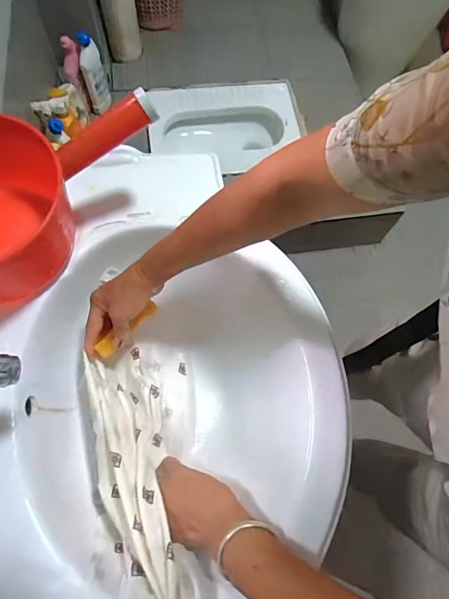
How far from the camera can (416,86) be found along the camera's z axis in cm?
23.0

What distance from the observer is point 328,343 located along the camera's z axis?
21.78 inches

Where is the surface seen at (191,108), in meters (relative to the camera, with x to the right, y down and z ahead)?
(-0.113, -0.652, 1.307)

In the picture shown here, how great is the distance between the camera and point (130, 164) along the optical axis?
52.3 cm

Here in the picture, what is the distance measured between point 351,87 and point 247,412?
152.1cm

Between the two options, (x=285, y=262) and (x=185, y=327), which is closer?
(x=285, y=262)

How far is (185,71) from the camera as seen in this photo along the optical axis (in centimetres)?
148.0

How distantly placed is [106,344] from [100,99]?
41.37 inches

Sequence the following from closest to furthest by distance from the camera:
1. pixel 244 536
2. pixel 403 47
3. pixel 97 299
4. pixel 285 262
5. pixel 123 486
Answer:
pixel 244 536 → pixel 123 486 → pixel 97 299 → pixel 285 262 → pixel 403 47

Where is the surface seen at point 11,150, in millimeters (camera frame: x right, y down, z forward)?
(-245, -172, 441)

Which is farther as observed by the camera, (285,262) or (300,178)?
(285,262)

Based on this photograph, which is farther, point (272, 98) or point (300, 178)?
point (272, 98)

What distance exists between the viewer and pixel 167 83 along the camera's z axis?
58.46 inches

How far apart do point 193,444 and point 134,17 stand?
1442 mm

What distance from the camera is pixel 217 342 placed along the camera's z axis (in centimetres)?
56.8

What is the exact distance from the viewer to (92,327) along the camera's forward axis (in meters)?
0.468

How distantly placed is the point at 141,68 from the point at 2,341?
1.296 m

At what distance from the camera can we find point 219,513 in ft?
1.230

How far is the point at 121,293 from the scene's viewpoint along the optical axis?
1.447 ft

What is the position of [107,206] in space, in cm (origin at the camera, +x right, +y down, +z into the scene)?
(-15.3, -12.1, 50.1)

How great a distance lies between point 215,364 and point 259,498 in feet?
0.582

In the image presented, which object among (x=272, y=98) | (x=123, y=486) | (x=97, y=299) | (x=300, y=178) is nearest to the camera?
(x=300, y=178)

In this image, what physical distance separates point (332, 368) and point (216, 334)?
0.575 feet
